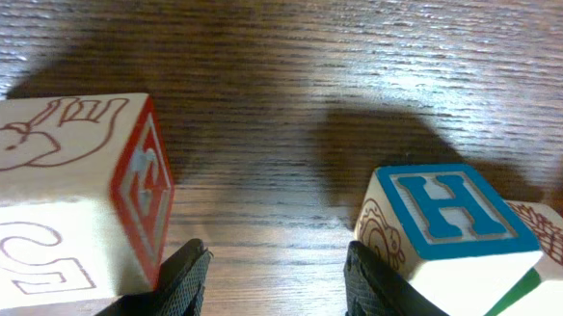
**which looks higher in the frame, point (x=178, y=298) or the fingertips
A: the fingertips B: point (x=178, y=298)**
A

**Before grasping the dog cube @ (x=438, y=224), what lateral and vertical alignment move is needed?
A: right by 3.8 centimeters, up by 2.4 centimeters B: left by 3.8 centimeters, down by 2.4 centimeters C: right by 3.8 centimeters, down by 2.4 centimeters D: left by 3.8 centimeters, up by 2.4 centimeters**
A

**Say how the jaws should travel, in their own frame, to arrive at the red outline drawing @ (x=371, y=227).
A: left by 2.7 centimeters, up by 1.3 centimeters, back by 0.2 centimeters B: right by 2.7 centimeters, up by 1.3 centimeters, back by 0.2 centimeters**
B

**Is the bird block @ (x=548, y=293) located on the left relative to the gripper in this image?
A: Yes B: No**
B

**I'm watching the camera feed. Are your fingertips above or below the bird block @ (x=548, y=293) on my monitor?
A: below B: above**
B

